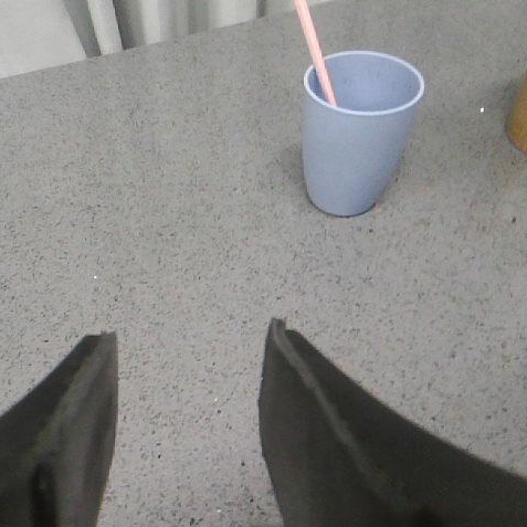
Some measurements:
Sweeping across the image from its left edge, which of the blue cup at (355, 140) or the yellow-brown bamboo cylinder at (522, 126) would the gripper draw level with first? Answer: the blue cup
To make the pale pink chopstick at (323, 80) bump the yellow-brown bamboo cylinder at (522, 126) by a sideways shove, should the shove go rightward or leftward, as the camera sees it? Answer: rightward
Suppose the arm on whichever side of the frame is closer handles the blue cup at (355, 140). Is that the right-side arm? Answer: yes
